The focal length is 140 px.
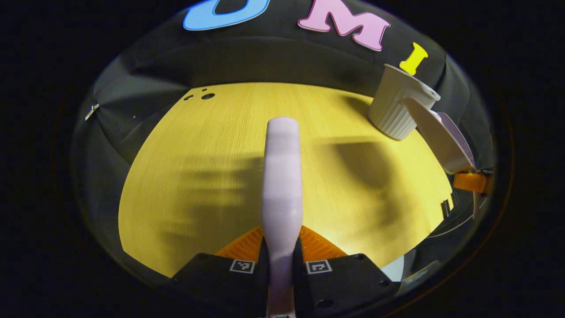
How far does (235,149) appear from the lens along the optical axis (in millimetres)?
281

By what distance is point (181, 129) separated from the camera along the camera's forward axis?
31.0 centimetres

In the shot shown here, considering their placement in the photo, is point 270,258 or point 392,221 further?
point 392,221

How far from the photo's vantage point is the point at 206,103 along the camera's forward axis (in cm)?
39.7

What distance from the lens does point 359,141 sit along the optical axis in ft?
1.098

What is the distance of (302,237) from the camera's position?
10.9 centimetres

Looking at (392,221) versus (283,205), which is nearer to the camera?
(283,205)

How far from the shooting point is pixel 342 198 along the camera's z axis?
9.08 inches

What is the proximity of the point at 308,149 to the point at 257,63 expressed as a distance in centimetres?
48.0

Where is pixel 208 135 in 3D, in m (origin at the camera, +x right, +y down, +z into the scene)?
(-0.176, -0.071, 0.299)

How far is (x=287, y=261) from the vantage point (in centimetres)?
8.6

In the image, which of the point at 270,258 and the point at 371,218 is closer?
the point at 270,258

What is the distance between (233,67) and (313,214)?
0.651 metres

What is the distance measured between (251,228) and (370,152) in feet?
1.096

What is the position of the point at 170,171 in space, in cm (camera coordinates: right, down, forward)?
(-23.6, 2.3, 23.0)

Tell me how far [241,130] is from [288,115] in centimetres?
14.3

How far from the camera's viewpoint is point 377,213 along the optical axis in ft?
0.697

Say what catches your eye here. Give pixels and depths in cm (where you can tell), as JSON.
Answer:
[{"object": "broom", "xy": [282, 176], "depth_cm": 11.4}, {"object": "yellow desktop", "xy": [212, 145], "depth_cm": 28.1}, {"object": "ribbed white garbage bin", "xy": [397, 106]}, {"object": "dustpan", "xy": [441, 137]}]
